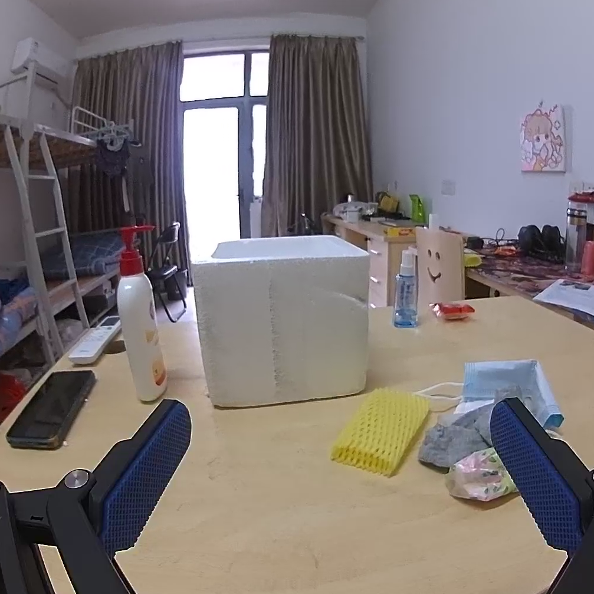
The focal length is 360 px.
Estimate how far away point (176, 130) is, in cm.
325.3
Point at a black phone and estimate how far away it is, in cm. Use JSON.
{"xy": [52, 409], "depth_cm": 30.9}
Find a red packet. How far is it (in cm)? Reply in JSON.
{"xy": [451, 309], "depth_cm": 63.3}
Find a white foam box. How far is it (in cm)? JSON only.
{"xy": [284, 318], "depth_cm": 35.7}
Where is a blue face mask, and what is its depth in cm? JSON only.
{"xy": [507, 377], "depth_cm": 36.6}
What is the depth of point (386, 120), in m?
3.18
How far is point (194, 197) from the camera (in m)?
3.61
